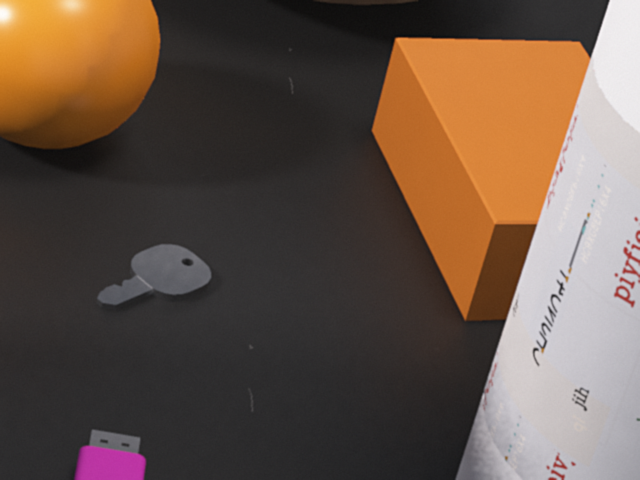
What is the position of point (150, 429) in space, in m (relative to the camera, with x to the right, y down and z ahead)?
(-0.050, 0.056, 0.638)

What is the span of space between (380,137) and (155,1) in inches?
4.45

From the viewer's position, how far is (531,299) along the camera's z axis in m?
0.578

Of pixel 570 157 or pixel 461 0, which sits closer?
pixel 570 157

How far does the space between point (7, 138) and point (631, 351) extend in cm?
26.1

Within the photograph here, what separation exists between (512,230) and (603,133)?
0.154 meters

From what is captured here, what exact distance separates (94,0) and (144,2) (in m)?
0.023

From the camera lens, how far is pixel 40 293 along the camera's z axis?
0.678 metres

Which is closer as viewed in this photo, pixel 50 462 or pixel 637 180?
pixel 637 180

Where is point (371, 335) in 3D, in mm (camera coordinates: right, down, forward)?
(16, 31, 694)

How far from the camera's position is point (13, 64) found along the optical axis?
0.697 metres

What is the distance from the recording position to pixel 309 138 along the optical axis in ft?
2.549

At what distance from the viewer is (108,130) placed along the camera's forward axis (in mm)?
727

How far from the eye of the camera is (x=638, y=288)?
0.541 meters

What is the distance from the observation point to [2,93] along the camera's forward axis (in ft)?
2.305

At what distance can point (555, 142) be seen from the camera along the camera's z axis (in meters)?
0.729

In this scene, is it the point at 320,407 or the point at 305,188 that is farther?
the point at 305,188
